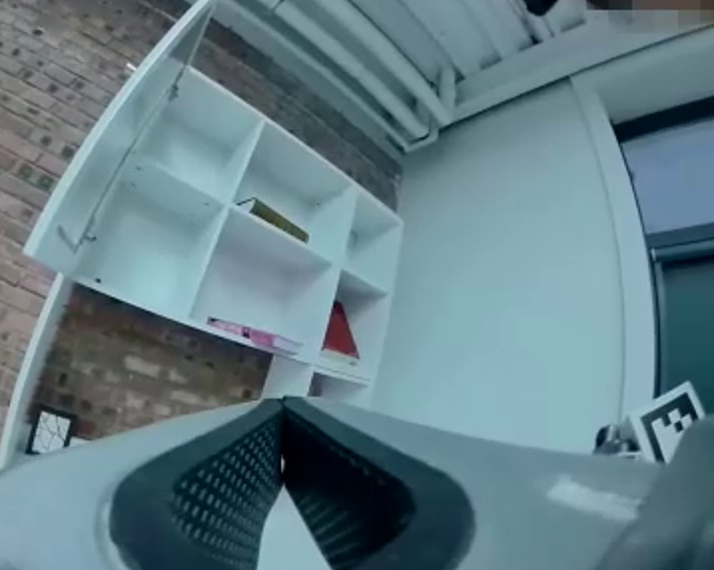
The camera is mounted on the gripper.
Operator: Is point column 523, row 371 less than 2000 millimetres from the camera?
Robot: yep
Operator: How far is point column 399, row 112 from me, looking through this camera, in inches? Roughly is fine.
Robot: ~54 inches
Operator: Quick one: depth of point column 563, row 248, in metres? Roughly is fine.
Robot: ~1.08 metres
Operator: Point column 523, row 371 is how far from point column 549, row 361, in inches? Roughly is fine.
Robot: ~4 inches
